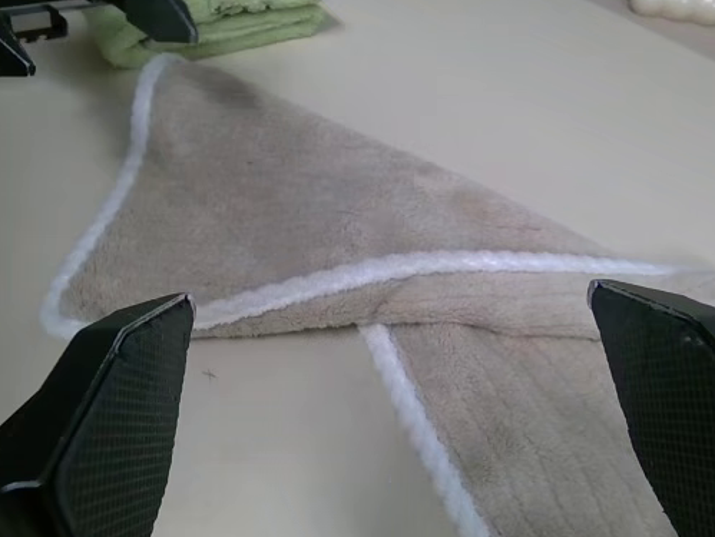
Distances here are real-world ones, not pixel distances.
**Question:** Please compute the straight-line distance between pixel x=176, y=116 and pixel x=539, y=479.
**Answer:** 0.271 m

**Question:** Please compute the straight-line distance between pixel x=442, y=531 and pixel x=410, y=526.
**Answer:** 0.010 m

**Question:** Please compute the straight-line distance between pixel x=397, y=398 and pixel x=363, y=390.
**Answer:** 0.013 m

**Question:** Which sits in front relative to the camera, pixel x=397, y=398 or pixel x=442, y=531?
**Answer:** Pixel x=442, y=531

